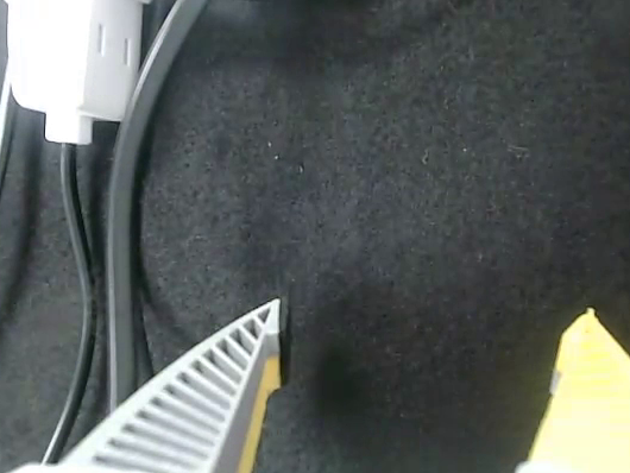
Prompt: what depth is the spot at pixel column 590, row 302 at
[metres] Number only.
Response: 0.134

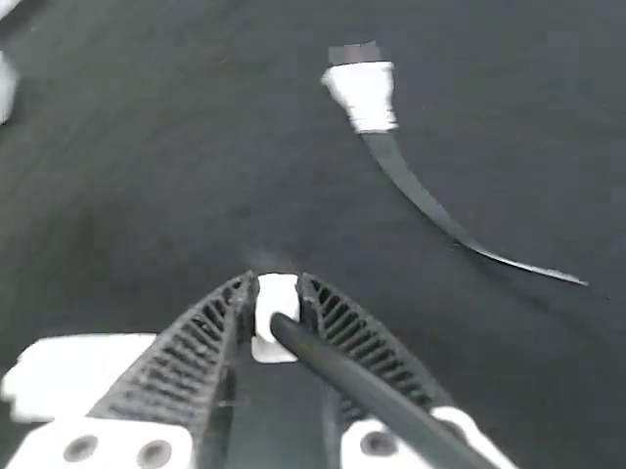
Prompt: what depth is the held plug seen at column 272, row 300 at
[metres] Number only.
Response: 0.121

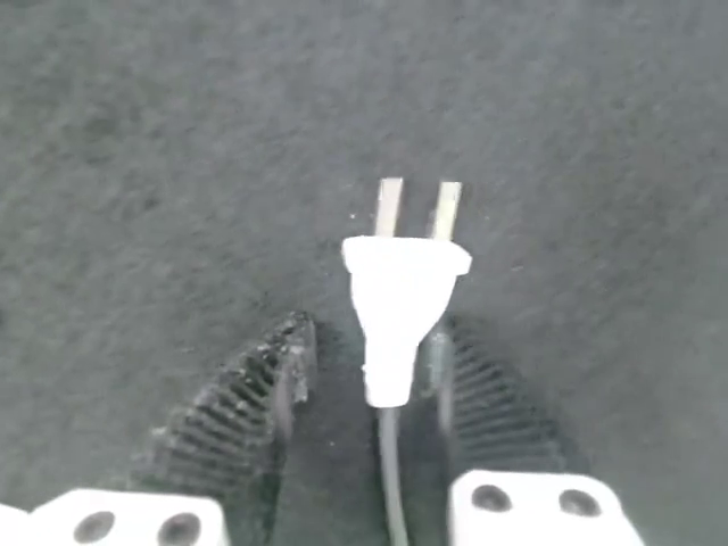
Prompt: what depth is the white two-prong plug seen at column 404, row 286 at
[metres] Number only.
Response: 0.111

